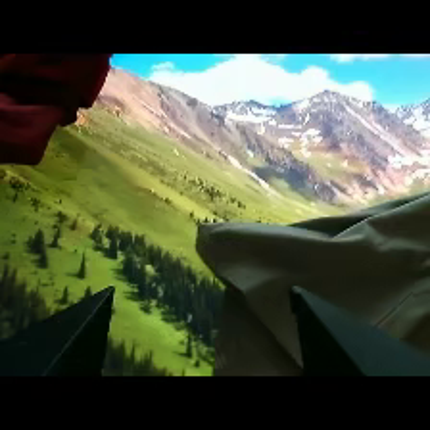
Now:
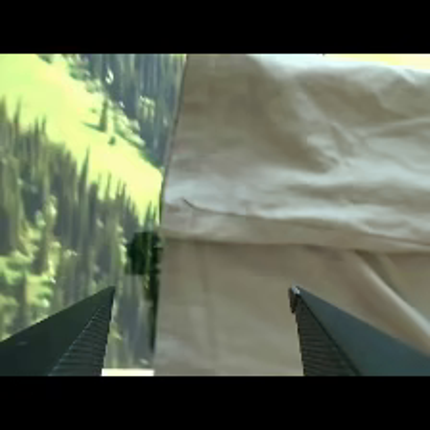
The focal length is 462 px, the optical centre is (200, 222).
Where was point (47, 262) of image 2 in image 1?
out of view
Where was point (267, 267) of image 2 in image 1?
out of view
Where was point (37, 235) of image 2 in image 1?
out of view
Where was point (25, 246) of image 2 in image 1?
out of view
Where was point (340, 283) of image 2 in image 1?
out of view
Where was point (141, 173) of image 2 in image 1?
hidden
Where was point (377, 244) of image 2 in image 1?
out of view
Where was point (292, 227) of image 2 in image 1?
out of view
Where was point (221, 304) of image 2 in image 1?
out of view
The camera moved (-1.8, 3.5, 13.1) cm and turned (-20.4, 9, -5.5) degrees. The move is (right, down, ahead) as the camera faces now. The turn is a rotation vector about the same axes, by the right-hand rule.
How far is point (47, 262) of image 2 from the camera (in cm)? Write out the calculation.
In image 1: out of view, so can't triangulate
Estimated depth ≈ 37.4 cm
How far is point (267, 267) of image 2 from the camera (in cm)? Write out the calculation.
In image 1: out of view, so can't triangulate
Estimated depth ≈ 37.1 cm
